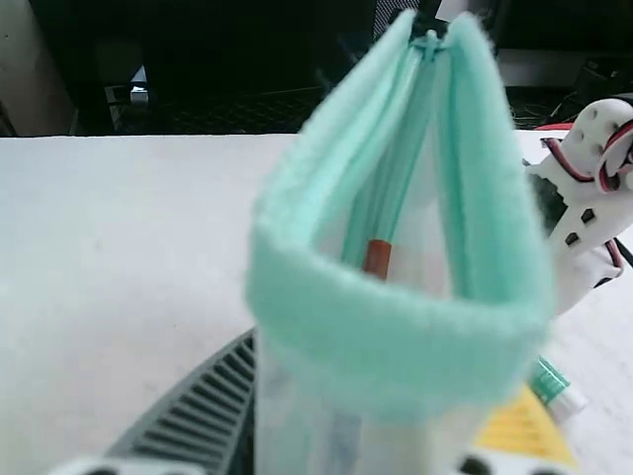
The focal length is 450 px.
<question>In this picture, how far from the camera is the point at (14, 108)?
A) 84.4 centimeters
B) 183.0 centimeters</question>
<answer>A</answer>
<question>Okay, how far behind the point at (77, 417) does the point at (338, 41) sit?
A) 18.3 centimeters
B) 42.9 centimeters
C) 12.0 centimeters
D) 28.0 centimeters</question>
<answer>B</answer>
<question>Depth to the point at (575, 317), please.
A) 32.0 centimeters
B) 58.6 centimeters</question>
<answer>A</answer>
